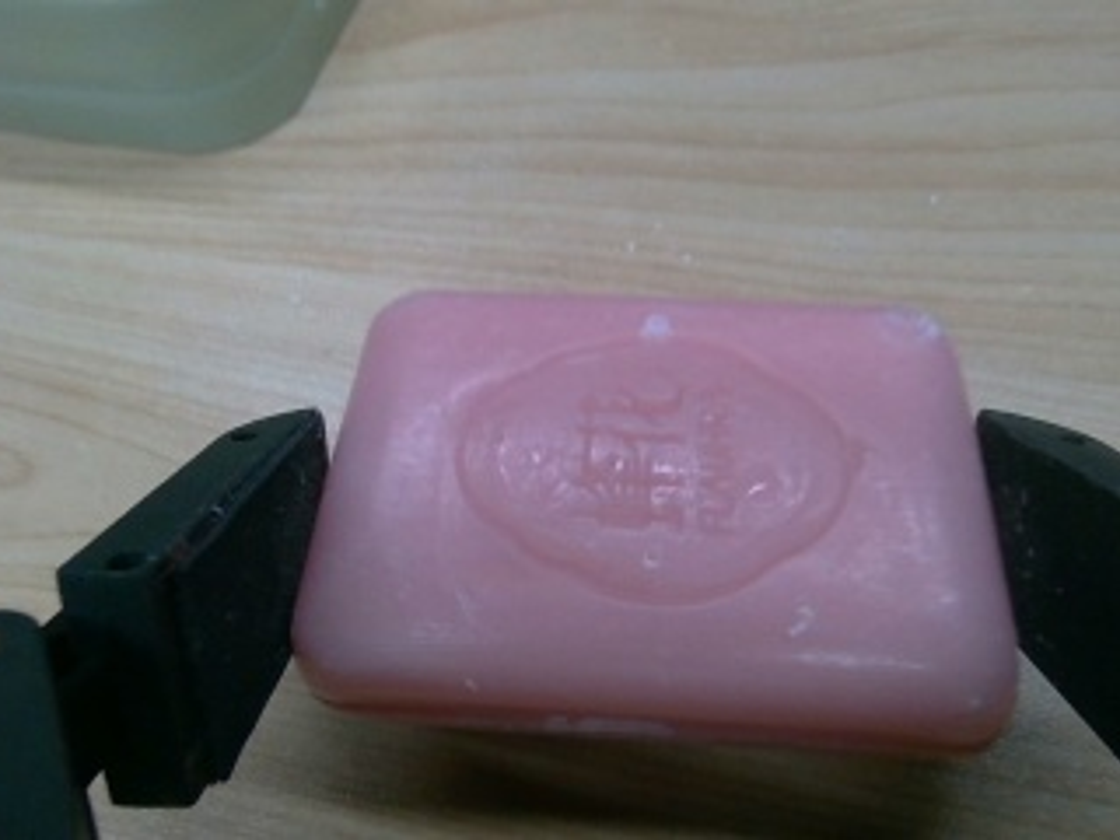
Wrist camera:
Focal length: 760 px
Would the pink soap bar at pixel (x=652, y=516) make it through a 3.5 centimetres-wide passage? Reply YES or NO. NO
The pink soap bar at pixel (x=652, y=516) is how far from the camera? 3.0 inches.
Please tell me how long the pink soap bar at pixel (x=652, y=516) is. It measures roughly 2.8 inches.
